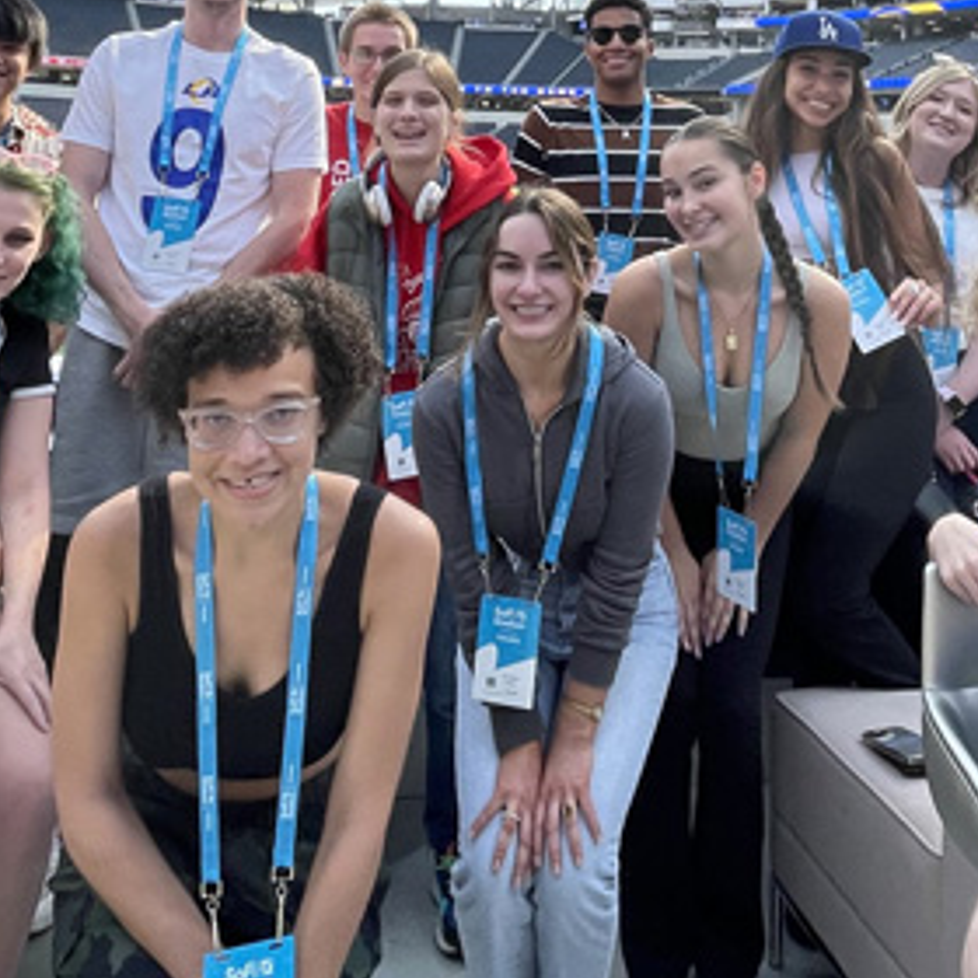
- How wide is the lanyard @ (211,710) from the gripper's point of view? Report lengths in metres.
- 0.116 m
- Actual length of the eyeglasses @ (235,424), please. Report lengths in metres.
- 0.136 m
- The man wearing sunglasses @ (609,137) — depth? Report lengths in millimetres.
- 2638 mm
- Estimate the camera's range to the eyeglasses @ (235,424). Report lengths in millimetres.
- 1359 mm
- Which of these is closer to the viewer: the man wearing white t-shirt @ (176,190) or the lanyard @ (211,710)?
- the lanyard
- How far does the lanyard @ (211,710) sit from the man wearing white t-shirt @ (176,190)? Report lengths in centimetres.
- 123.6 cm
